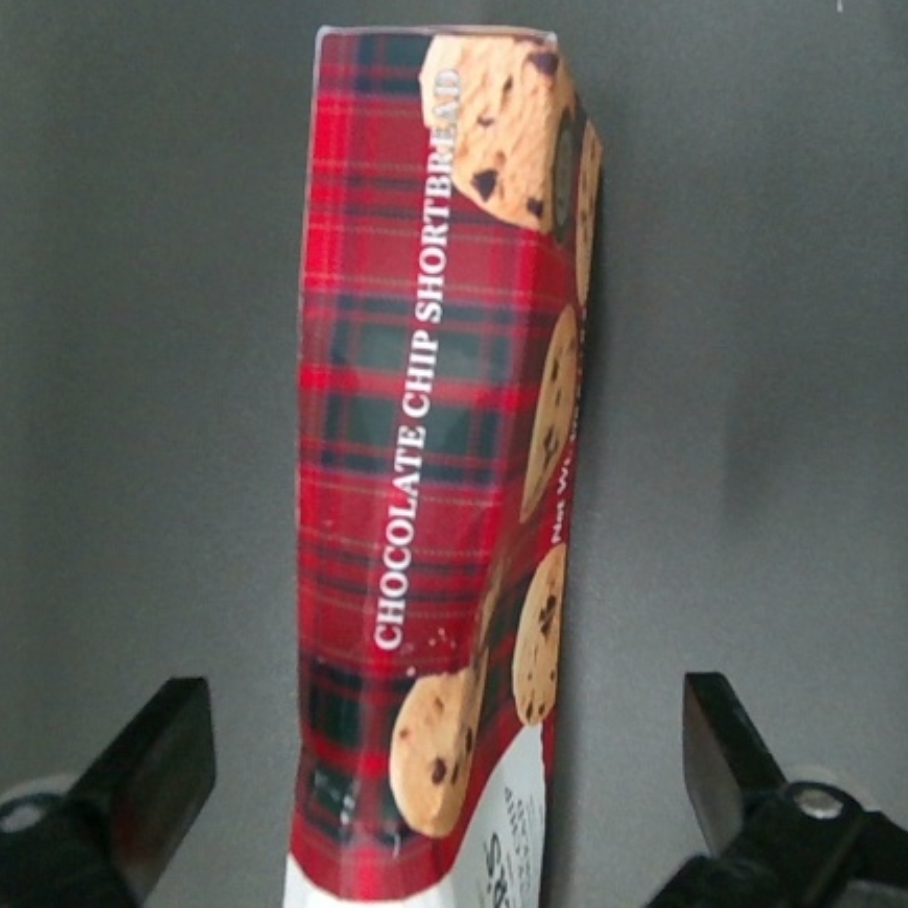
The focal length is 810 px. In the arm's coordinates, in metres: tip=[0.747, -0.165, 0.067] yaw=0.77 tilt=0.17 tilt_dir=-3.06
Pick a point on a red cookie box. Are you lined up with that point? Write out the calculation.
Red cookie box: pixel (439, 472)
Going straight down, the gripper lands at: (440, 677)
Gap right in the image ≈ 0.007 m
Gap up in the image ≈ 0.045 m
Image right, in the arm's axes = (cos(yaw), sin(yaw)) = (cos(0.77), sin(0.77)) = (0.718, 0.696)
Image up, in the arm's axes = (-sin(yaw), cos(yaw)) = (-0.696, 0.718)
Move = gap right * image right + gap up * image up = 0.007 * (0.718, 0.696) + 0.045 * (-0.696, 0.718) = (-0.026, 0.037) m
Target = tip + move = (0.747, -0.165) + (-0.026, 0.037) = (0.721, -0.128) m
Length of the move = sqrt((-0.026)^2 + 0.037^2) = 0.045 m
Lined up (within 0.02 m)? 0.045 >= 0.02, so no
